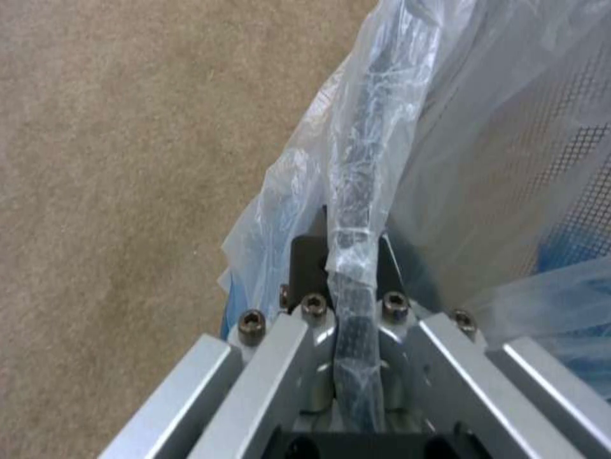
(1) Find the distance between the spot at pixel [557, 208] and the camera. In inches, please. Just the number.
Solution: 8
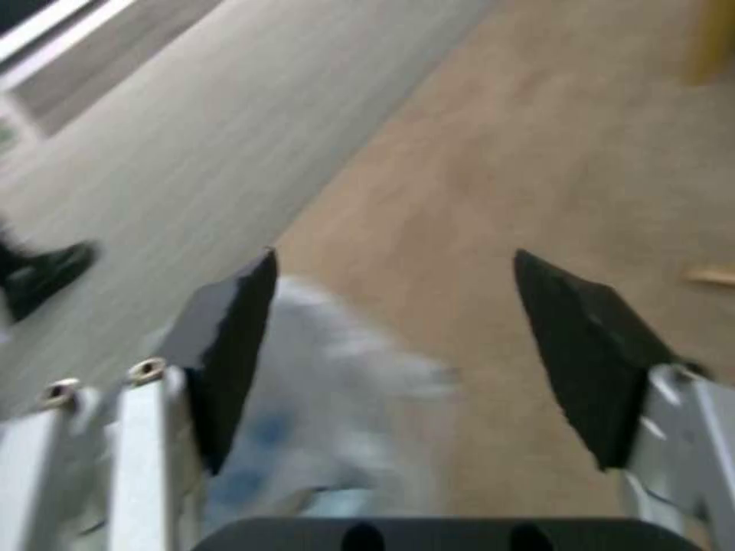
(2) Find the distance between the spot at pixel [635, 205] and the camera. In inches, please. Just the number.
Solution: 22
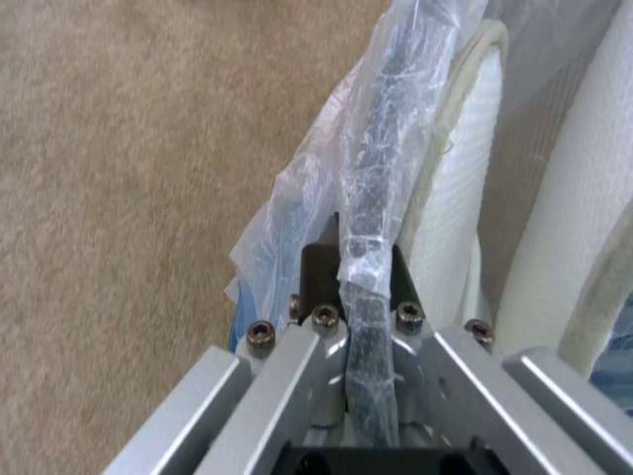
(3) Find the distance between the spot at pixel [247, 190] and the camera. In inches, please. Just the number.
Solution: 15
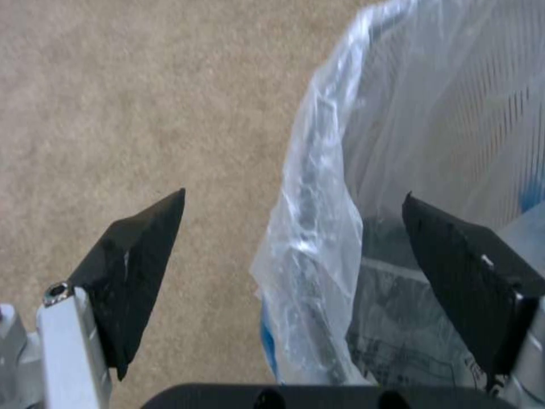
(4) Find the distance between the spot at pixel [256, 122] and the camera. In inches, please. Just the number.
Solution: 18
